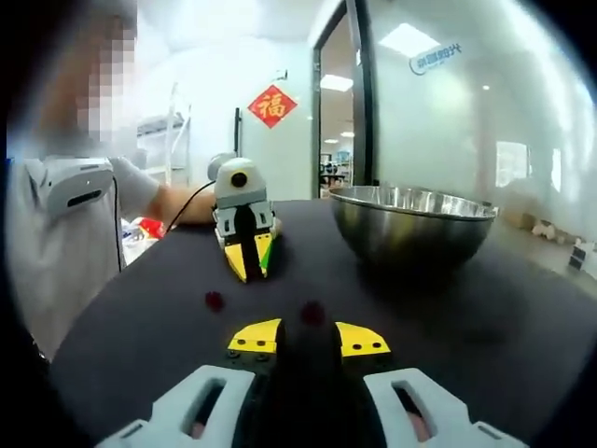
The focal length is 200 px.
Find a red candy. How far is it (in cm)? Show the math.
Pixel: (312, 313)
Endpoints: (300, 313), (325, 313)
Apparent span = 325 − 300 = 25 px
Actual span ≈ 2.0 cm
Distance from the camera = focal length × actual span / apparent span = 200 × 2.0 / 25 = 16.0 cm
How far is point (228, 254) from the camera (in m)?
0.212
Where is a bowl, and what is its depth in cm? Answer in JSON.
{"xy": [409, 230], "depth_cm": 13.1}
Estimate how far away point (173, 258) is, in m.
0.237
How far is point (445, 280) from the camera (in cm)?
18.8
